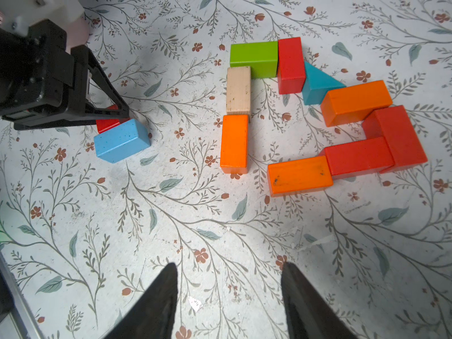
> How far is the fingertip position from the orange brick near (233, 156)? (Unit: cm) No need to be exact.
Around 13cm, I'd say.
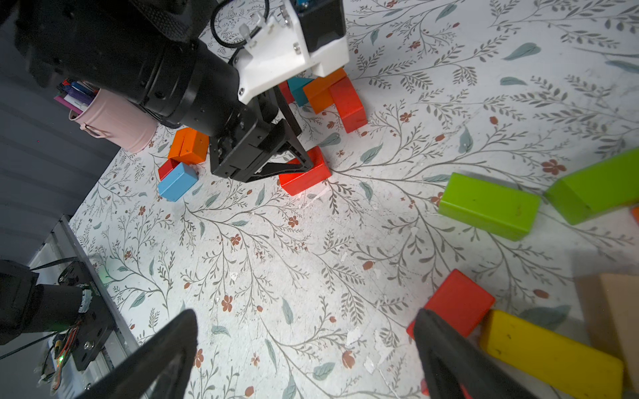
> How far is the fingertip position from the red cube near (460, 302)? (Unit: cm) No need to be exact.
Around 13cm, I'd say.
